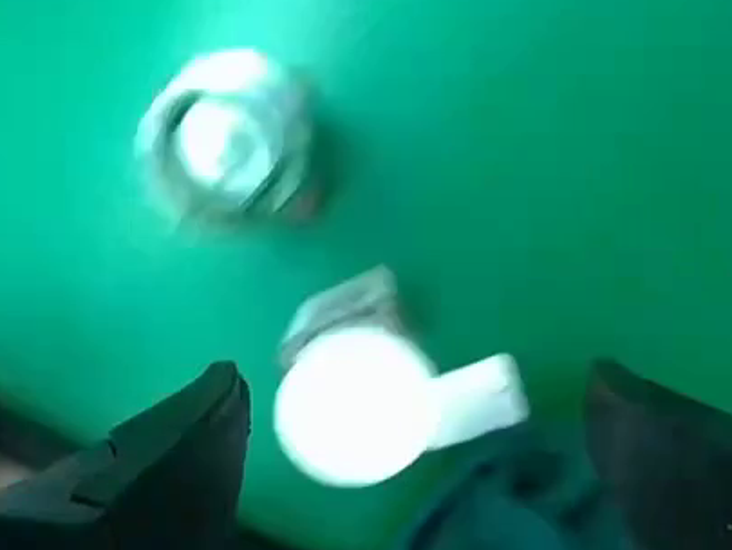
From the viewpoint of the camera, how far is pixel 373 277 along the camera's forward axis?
0.896 feet

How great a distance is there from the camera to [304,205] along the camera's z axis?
0.876 feet

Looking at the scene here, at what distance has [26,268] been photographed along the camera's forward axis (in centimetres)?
27.0

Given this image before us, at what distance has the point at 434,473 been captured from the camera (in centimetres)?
29.4

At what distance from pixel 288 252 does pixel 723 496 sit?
22.0 cm

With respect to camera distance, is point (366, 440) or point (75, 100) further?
point (75, 100)

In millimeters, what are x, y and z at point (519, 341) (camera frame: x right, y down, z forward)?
(74, 32, 281)

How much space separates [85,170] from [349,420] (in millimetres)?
176

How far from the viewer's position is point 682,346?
283 millimetres

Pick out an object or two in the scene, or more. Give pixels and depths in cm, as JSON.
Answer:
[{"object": "white-capped jar", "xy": [351, 402], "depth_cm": 17.2}]

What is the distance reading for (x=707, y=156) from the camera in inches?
10.48

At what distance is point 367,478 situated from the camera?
17.3 centimetres

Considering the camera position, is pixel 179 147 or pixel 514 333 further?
pixel 514 333

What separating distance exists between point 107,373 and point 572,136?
24.4cm

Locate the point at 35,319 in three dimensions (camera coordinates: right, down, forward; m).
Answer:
(-0.157, 0.021, 0.275)

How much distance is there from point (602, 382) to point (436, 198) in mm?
178

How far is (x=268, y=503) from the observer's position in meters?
0.29
